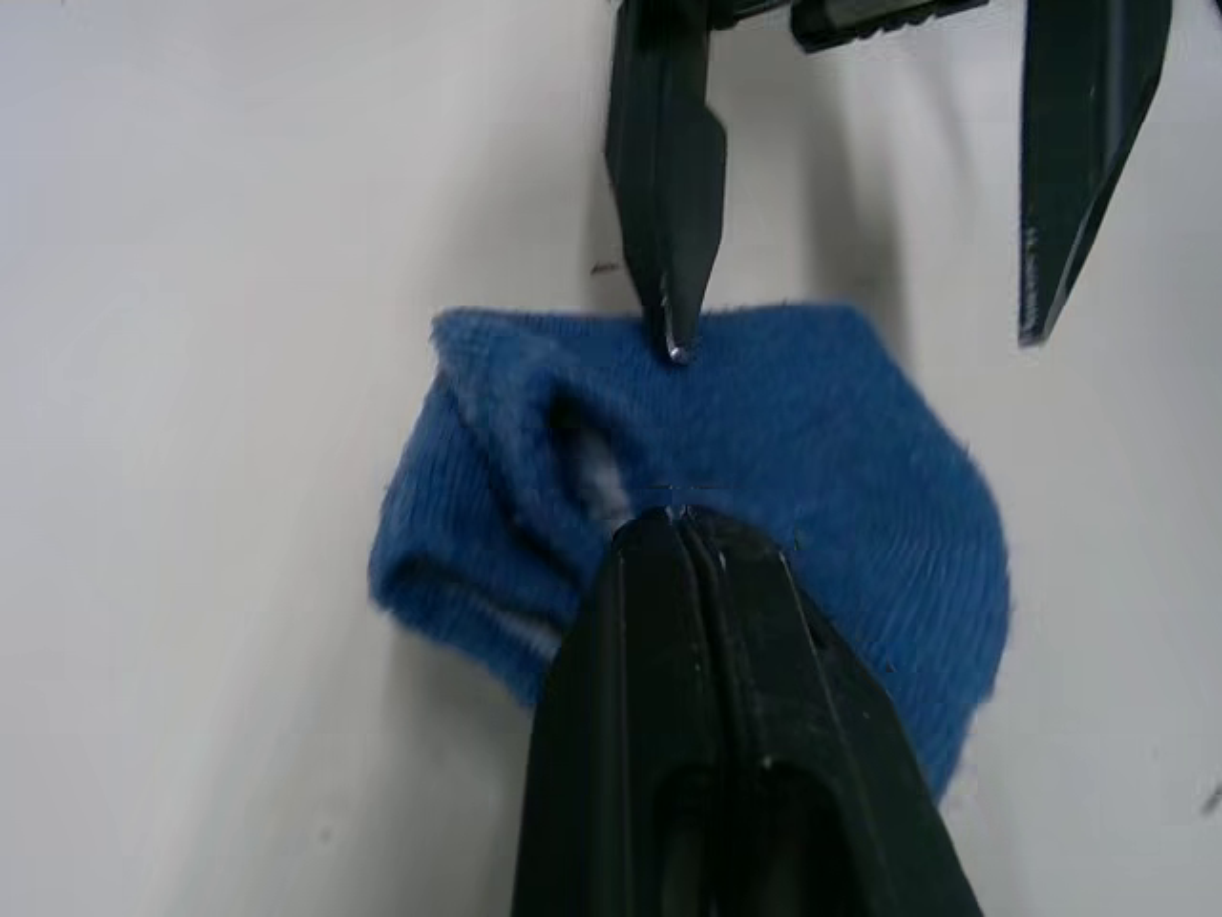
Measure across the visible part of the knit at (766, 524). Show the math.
Actual size: about 8.5 cm
Edge pixels: (407, 445), (1007, 577)
Size in the image = sqrt((1007 - 407)^2 + (577 - 445)^2) = 614 px
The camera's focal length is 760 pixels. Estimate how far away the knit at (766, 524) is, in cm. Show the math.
Distance = focal length * actual size / size in the image = 760 * 8.5 / 614 = 10.5 cm
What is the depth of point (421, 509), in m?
0.100
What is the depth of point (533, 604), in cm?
10.1
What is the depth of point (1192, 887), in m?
0.110
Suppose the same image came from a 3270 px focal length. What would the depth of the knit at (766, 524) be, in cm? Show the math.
Distance = focal length * actual size / size in the image = 3270 * 8.5 / 614 = 45.3 cm
